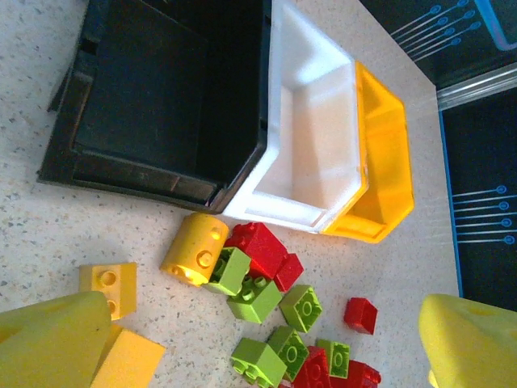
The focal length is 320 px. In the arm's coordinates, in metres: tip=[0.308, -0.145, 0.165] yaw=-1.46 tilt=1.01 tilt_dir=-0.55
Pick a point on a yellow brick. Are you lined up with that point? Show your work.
Yellow brick: pixel (195, 250)
Spot straight below the gripper: (113, 292)
Gap right in the image ≈ 0.053 m
Gap up in the image ≈ 0.028 m
Image right, in the arm's axes = (cos(yaw), sin(yaw)) = (cos(-1.46), sin(-1.46)) = (0.111, -0.994)
Image up, in the arm's axes = (-sin(yaw), cos(yaw)) = (0.994, 0.111)
Move = gap right × image right + gap up × image up = 0.053 × (0.111, -0.994) + 0.028 × (0.994, 0.111) = (0.034, -0.050) m
New position = tip + move = (0.308, -0.145) + (0.034, -0.050) = (0.342, -0.195) m
Length of the move = √(0.034² + (-0.050)²) = 0.060 m
Lined up (within 0.02 m)? 0.060 ≥ 0.02, so no
